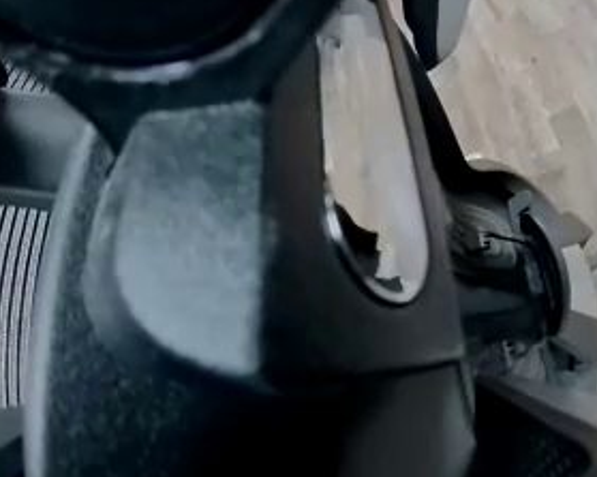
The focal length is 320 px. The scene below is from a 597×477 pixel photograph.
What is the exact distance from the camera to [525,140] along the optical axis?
2.685 ft

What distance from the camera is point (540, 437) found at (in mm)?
94

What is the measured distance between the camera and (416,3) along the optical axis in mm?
111

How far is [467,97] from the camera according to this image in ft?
3.21

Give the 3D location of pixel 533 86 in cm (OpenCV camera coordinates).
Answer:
(72.4, -46.4, 79.8)

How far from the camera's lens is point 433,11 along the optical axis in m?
0.11

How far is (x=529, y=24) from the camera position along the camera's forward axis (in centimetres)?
80.4

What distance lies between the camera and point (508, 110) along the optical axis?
866mm

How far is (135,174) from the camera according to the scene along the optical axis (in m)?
0.07

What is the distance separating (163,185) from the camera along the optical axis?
0.213ft
